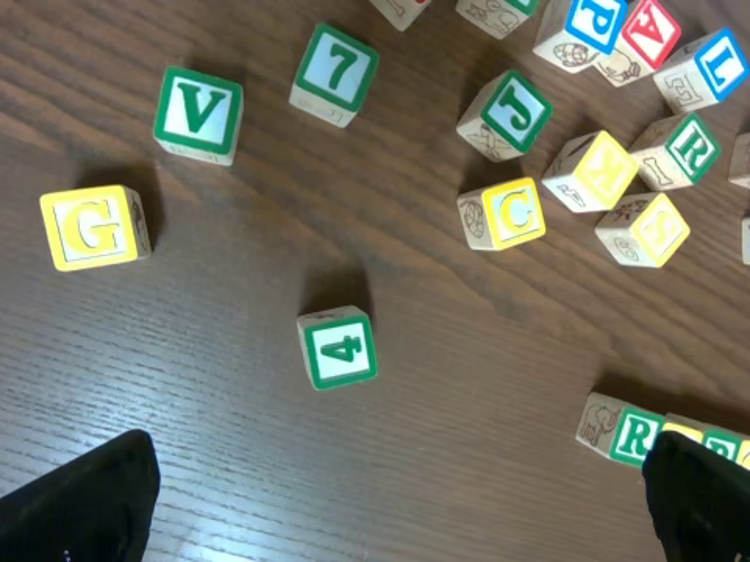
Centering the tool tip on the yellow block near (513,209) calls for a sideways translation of 6 centimeters to the right.
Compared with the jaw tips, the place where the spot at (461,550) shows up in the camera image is lower.
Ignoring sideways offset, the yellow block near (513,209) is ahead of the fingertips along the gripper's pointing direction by 17 centimeters.
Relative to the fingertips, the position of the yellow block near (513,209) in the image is higher.
